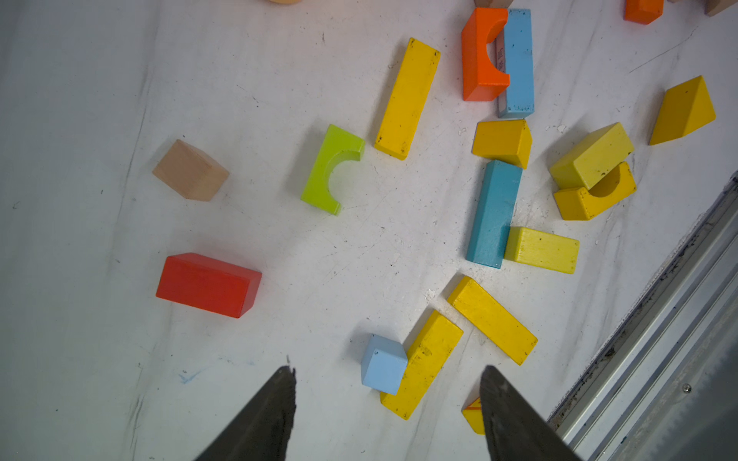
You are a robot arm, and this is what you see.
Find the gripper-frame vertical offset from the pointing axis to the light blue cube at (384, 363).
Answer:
Shift 0.097 m down.
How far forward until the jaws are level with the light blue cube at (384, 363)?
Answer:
Close to 0.080 m.
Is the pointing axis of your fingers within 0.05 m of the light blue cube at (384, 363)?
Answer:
No
